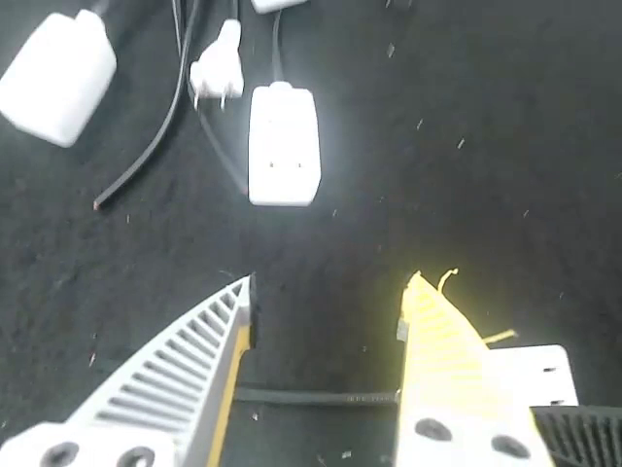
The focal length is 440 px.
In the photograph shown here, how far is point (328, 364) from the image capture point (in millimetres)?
182

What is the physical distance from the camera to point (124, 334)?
179 mm

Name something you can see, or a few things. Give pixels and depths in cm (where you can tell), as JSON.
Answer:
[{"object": "white socket", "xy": [283, 146], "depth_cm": 19.0}, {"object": "black cord", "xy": [312, 397]}, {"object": "loose plug", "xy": [216, 73], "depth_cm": 21.0}]

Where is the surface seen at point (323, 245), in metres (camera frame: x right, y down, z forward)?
(0.011, 0.008, 0.200)

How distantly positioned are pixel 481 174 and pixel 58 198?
199mm

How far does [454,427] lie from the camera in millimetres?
71

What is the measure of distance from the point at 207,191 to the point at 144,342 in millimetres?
71

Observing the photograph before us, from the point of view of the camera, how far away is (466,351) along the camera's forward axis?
9.3cm

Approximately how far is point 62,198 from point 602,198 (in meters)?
0.258

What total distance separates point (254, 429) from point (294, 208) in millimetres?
94

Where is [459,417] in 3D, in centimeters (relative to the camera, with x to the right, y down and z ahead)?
(2.6, 3.1, 7.3)

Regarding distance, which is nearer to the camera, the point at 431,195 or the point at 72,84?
the point at 72,84

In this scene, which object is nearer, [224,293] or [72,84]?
[224,293]

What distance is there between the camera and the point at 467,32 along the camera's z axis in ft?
0.828

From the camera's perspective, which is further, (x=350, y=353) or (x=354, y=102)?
(x=354, y=102)

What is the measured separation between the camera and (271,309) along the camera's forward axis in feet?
0.616

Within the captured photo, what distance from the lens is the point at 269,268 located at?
19.4 centimetres

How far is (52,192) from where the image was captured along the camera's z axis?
7.72 inches
